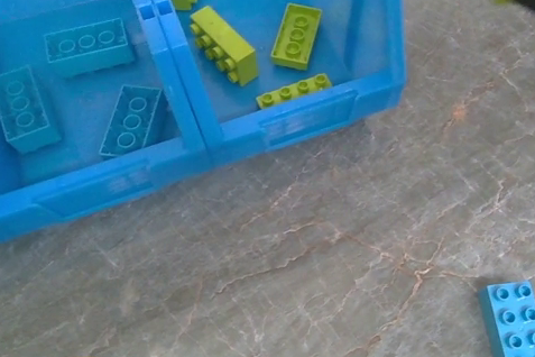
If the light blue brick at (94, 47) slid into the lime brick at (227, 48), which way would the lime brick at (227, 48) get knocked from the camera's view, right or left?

right

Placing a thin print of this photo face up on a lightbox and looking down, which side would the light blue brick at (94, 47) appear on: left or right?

left

